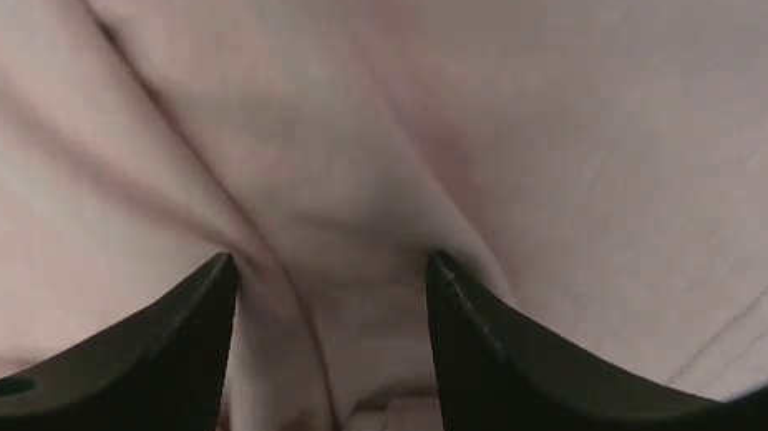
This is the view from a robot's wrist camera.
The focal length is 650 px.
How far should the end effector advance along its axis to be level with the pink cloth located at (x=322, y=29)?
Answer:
About 0.034 m along the axis.
